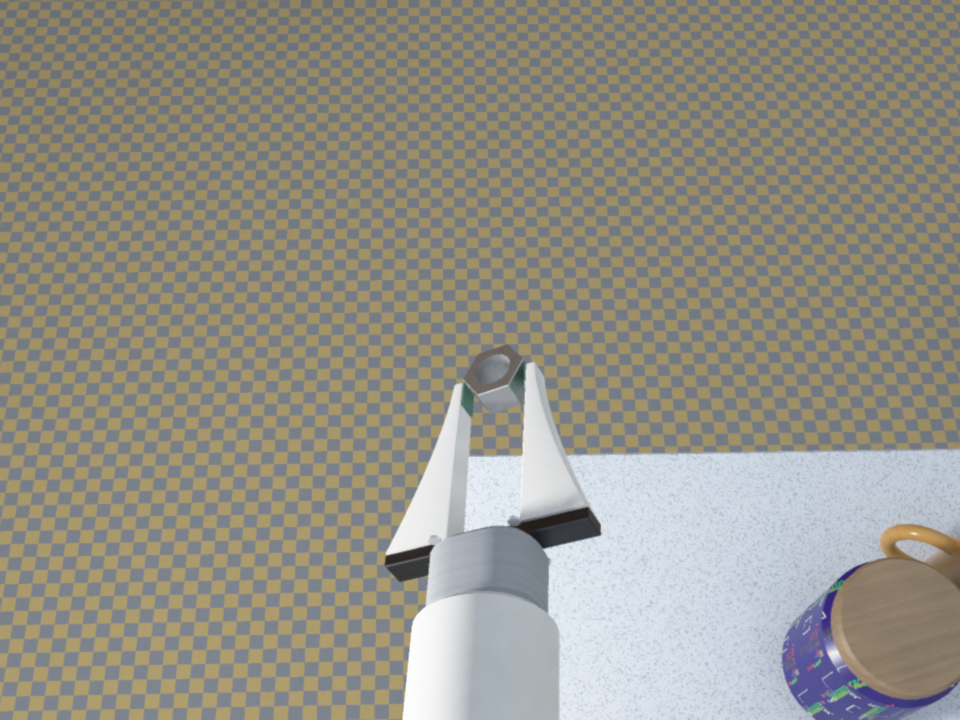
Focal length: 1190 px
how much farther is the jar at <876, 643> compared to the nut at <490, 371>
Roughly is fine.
117mm
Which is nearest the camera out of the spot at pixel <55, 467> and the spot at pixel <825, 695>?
the spot at pixel <825, 695>
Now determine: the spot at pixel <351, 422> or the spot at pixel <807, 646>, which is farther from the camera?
the spot at pixel <351, 422>
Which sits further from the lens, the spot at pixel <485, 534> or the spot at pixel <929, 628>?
the spot at pixel <929, 628>
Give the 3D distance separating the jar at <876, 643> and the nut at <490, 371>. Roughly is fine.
285mm
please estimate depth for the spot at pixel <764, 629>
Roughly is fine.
773mm
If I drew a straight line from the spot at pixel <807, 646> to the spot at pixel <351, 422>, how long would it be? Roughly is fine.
997mm
